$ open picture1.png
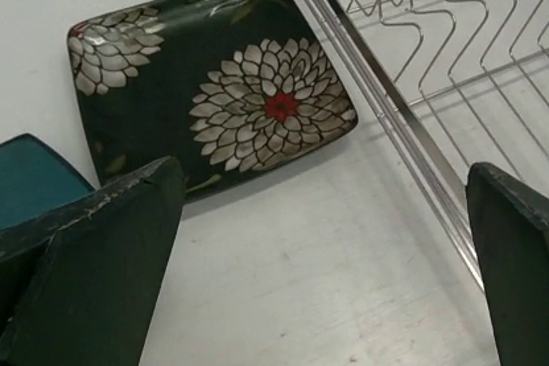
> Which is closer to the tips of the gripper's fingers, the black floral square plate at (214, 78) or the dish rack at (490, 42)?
the black floral square plate
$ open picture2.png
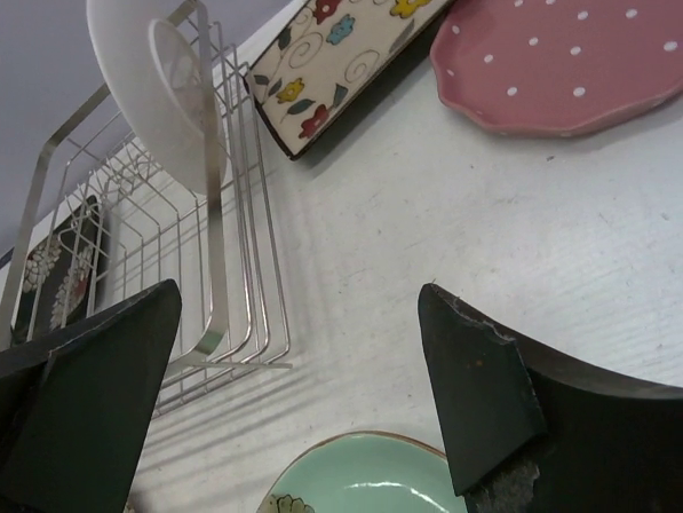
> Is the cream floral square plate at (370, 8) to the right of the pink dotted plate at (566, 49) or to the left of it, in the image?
left
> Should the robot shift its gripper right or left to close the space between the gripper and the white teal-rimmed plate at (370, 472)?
right
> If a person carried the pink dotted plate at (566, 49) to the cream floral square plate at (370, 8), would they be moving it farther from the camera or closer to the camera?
farther
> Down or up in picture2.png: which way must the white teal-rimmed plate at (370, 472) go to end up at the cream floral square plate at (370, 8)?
up
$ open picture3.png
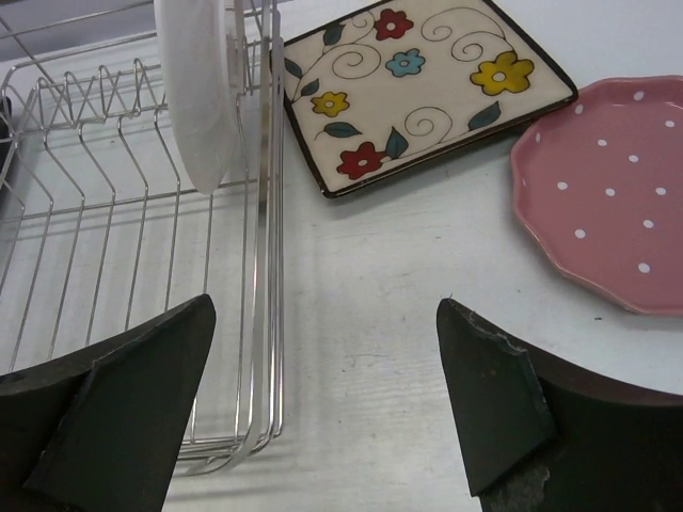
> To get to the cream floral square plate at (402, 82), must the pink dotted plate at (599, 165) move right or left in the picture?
left
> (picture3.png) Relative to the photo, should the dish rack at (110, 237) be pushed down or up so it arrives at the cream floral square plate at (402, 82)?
up
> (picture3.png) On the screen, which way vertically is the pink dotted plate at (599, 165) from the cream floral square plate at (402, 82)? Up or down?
down
